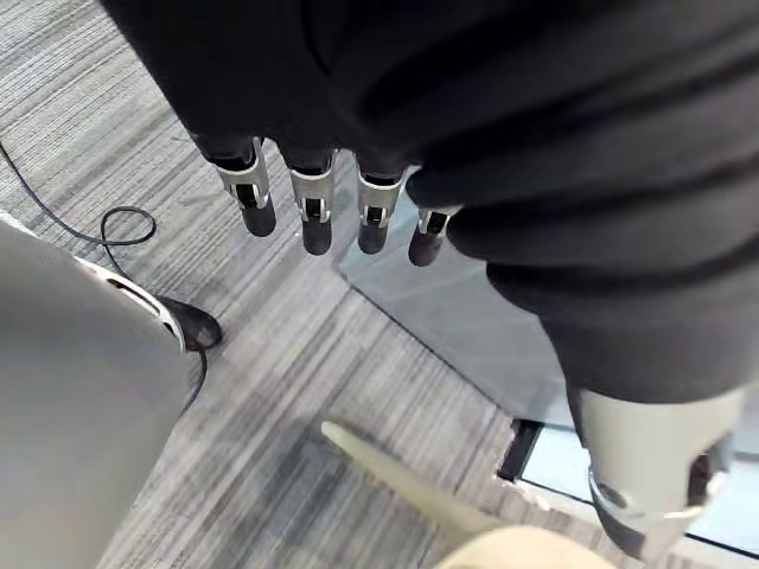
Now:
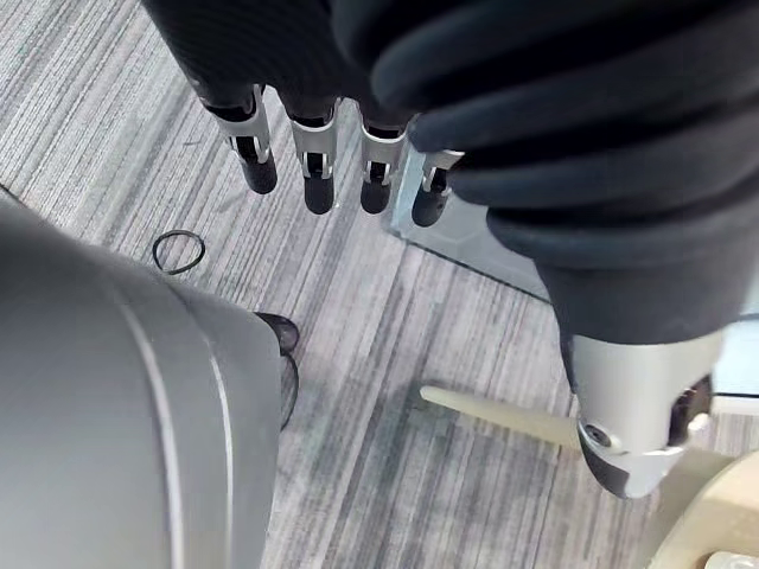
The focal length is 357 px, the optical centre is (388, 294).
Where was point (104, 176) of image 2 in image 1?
[86, 141]
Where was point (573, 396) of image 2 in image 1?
[467, 468]
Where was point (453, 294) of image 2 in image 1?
[380, 345]
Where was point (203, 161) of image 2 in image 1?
[184, 158]
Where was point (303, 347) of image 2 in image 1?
[219, 351]
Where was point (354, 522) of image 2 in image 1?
[214, 536]
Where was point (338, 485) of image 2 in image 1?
[210, 495]
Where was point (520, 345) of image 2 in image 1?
[428, 410]
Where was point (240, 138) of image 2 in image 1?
moved
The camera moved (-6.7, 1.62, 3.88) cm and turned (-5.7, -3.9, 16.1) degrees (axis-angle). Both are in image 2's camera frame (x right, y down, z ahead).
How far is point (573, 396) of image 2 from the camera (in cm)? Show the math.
Same point in image 1: (467, 468)
Lens distortion: small
With the camera's turn undone = (467, 468) rotated by (5.7, 3.9, -16.1) degrees = (529, 399)
Parallax in x = 529 - 573 = -44 px
Pixels from centre = 529 - 388 = 141 px
Depth = (focal length · move right - pixels from centre · move ahead) / parallax = (357 · (-6.7) - 141 · 3.88) / (-44) = (-2391.9 - 547.08) / (-44) = -2938.98 / (-44) = 66.8 cm
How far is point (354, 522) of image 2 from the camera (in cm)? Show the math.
Same point in image 1: (214, 536)
Lens distortion: small
With the camera's turn undone = (214, 536) rotated by (5.7, 3.9, -16.1) degrees = (315, 514)
Parallax in x = 315 - 354 = -39 px
Pixels from centre = 315 - 388 = -73 px
Depth = (focal length · move right - pixels from centre · move ahead) / parallax = (357 · (-6.7) - (-73) · 3.88) / (-39) = (-2391.9 - (-283.24)) / (-39) = -2108.66 / (-39) = 54.1 cm
